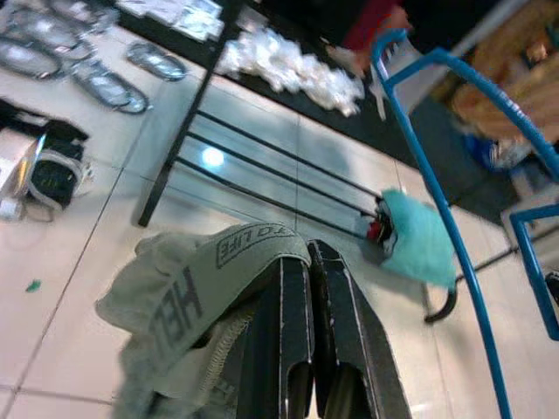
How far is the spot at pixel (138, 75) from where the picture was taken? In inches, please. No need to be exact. That's 42 inches.
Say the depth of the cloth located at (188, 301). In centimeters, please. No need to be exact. About 12 centimeters.
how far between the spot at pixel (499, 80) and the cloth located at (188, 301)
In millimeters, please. Estimated: 787 millimeters.
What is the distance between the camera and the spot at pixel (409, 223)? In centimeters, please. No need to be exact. The camera is 111 centimeters from the spot at pixel (409, 223).
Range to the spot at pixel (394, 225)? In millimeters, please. About 1109 millimeters.
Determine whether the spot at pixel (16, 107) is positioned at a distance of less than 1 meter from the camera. yes
